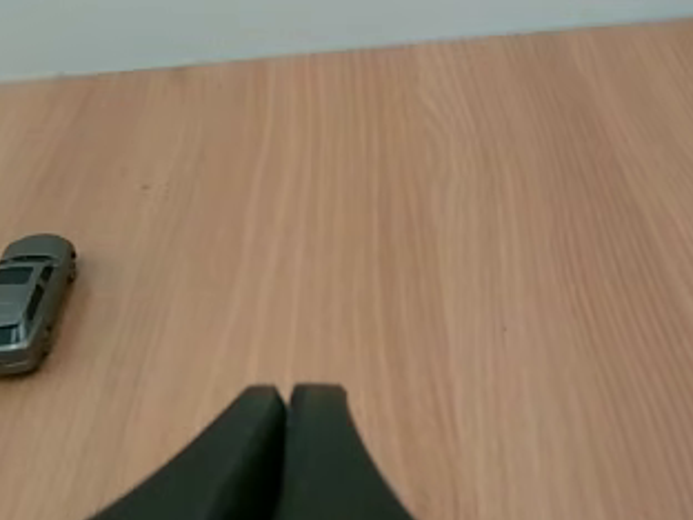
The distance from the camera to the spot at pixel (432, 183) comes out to 36.7 centimetres.
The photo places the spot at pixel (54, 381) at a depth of 30.5 centimetres.
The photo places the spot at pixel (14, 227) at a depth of 37.8 centimetres.
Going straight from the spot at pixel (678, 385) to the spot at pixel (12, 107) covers 36.6 centimetres.
